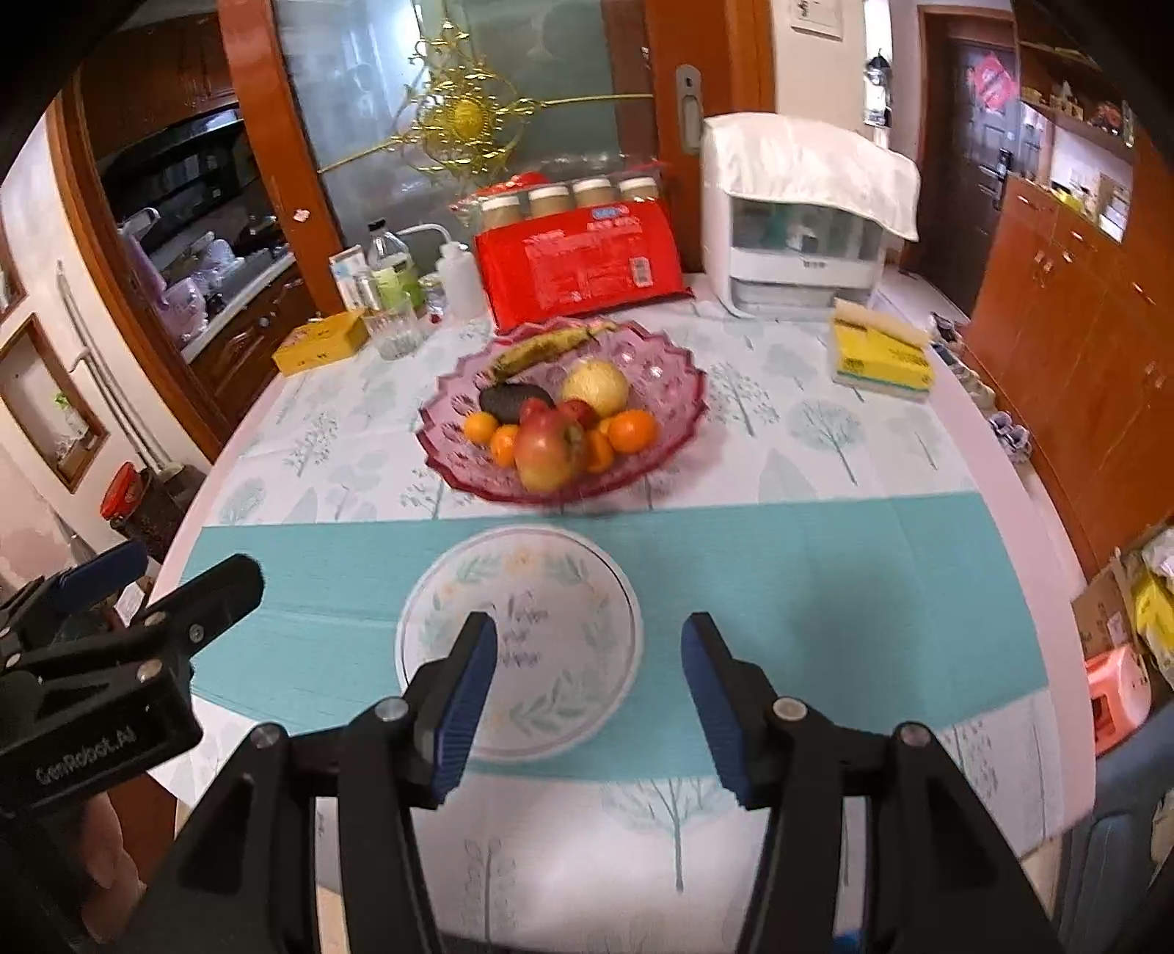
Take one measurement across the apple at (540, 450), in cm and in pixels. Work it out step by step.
Physical size ≈ 5.9 cm
Opposite edges: (514, 450), (588, 450)
Size in the image = 588 − 514 = 74 px
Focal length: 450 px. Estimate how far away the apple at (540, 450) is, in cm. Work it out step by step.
Depth = focal length × physical size ÷ size in the image = 450 × 5.9 ÷ 74 = 35.9 cm
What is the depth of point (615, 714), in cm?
29.3
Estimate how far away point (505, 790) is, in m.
0.26
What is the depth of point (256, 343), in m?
1.28
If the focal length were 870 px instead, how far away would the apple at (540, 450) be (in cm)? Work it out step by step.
Depth = focal length × physical size ÷ size in the image = 870 × 5.9 ÷ 74 = 69.4 cm
